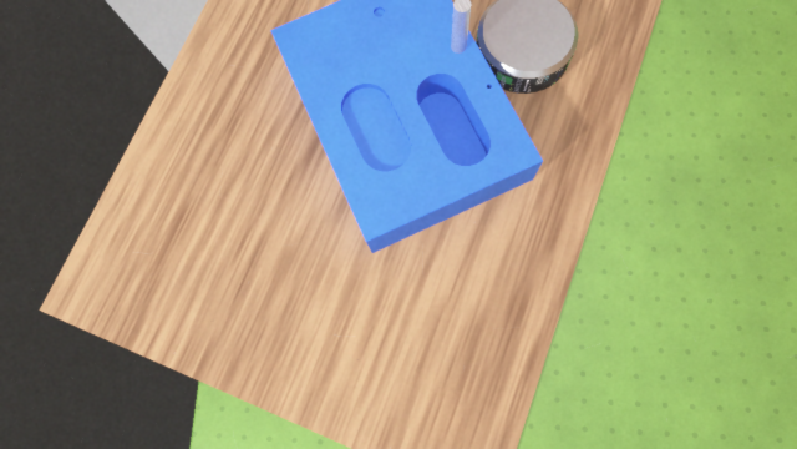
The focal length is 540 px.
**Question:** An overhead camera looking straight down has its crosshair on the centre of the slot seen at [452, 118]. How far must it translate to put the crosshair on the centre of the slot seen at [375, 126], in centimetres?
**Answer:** 6

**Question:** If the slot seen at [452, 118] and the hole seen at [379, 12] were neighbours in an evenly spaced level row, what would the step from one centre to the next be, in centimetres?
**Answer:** 12

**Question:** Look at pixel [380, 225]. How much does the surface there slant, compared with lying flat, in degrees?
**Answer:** 0

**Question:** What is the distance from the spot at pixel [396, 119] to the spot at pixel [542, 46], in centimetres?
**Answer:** 14

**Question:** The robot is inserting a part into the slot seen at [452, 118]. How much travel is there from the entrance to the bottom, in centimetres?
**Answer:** 3

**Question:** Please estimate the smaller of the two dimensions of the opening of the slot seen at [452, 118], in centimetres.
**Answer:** 4

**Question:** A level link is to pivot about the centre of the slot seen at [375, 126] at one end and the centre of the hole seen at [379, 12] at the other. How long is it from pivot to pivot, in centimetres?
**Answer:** 11

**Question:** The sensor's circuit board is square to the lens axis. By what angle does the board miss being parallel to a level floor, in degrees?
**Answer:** 15

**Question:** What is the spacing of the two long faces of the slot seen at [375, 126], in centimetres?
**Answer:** 4

